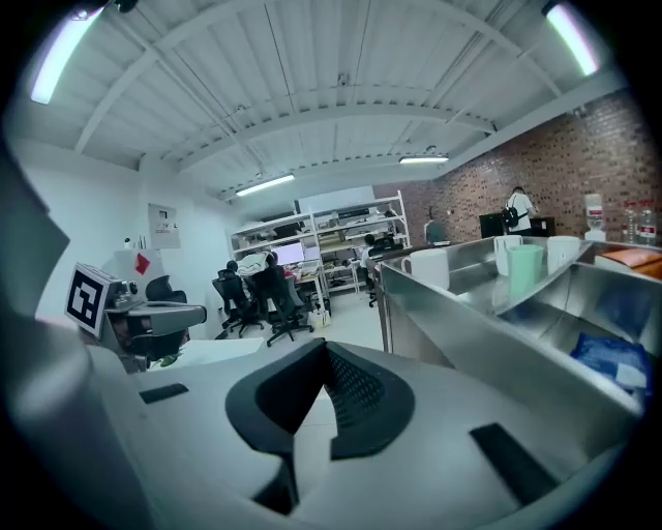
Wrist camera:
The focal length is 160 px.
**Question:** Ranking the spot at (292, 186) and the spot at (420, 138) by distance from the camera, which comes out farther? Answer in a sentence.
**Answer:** The farther one is the spot at (292, 186).

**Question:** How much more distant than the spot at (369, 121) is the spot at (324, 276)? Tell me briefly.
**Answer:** 1.30 meters more distance.

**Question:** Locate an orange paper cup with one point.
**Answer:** I can't see the orange paper cup here.

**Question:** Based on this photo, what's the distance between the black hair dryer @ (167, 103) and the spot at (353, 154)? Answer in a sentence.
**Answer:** There isn't a black hair dryer in this view.

